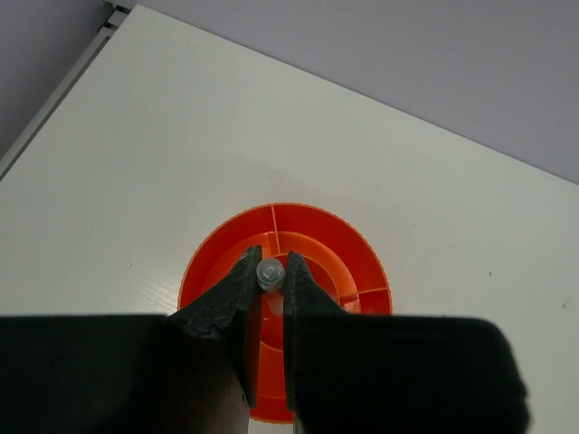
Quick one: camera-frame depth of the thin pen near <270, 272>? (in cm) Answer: 11.9 cm
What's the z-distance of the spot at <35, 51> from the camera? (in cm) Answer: 38.5 cm
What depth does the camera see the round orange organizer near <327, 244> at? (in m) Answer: 0.284 m
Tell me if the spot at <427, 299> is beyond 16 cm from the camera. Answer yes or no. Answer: yes
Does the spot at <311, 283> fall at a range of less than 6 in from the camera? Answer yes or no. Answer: yes
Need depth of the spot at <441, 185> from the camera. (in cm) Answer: 39.2 cm
